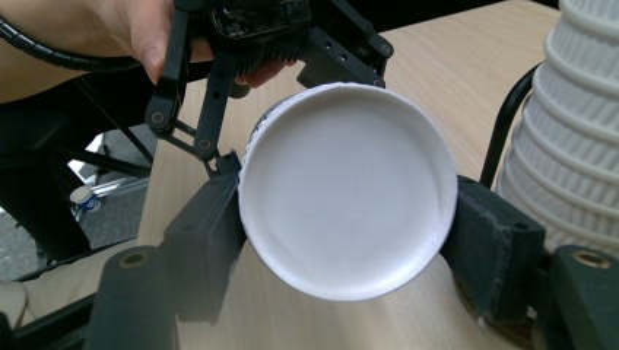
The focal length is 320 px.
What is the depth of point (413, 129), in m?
0.084
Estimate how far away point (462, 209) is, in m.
0.085
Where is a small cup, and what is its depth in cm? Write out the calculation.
Position in the image: (82, 197)
Edges: (75, 189), (95, 209)
Size in pixels = sqrt((95 - 75)^2 + (209 - 189)^2) = 28 px
Physical size: about 11.1 cm
Depth = focal length * physical size / size in pixels = 320 * 11.1 / 28 = 126.9 cm
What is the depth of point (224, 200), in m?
0.082
